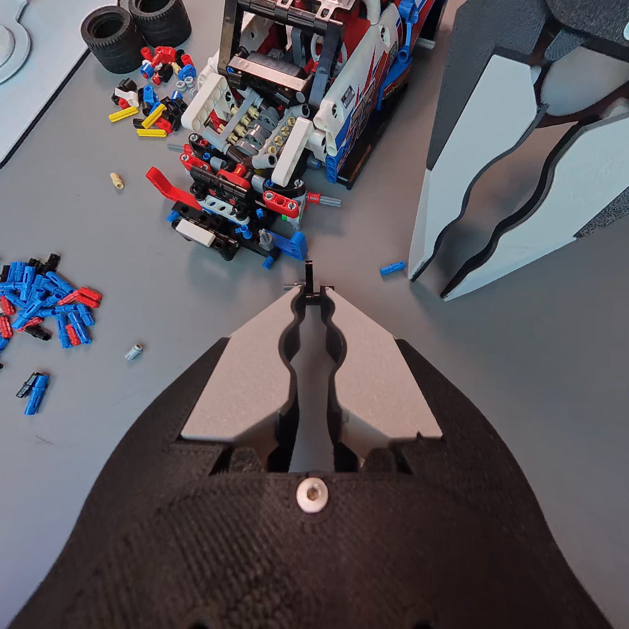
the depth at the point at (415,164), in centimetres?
19.1
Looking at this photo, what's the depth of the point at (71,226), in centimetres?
19.8
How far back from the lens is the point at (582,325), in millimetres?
158
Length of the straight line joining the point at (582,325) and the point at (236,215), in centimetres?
21.9
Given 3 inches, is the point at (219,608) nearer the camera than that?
yes
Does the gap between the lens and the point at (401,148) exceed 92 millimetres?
yes
